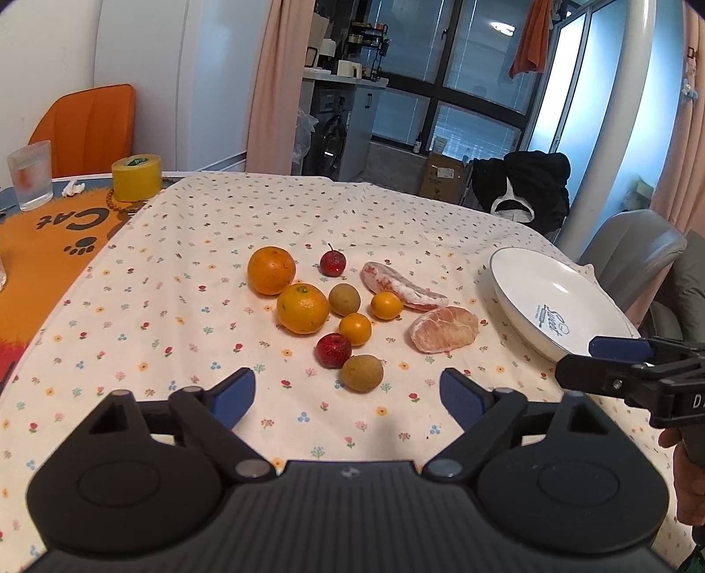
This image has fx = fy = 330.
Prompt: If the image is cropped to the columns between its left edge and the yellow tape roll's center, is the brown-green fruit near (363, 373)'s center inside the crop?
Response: No.

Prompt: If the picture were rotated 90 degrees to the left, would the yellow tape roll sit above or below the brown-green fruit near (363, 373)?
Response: Below.

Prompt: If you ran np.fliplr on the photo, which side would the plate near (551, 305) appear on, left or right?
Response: Left.

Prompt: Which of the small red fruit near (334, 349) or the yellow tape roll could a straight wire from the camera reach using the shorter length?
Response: The small red fruit.

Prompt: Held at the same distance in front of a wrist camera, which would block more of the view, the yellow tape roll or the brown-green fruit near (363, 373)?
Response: The yellow tape roll.

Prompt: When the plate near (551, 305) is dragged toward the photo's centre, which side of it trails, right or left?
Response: Right.

